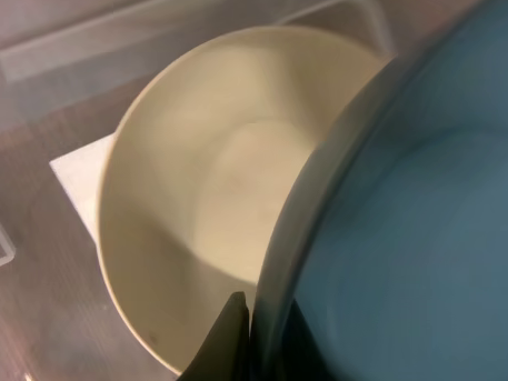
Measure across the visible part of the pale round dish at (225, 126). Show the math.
True size ≈ 17.9 cm
Opposite edges: (127, 323), (289, 27)
Apparent size = √((289 − 127)² + (323 − 27)²) = 337 px
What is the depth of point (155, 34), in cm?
23.0
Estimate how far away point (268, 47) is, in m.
0.206
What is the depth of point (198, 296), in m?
0.224
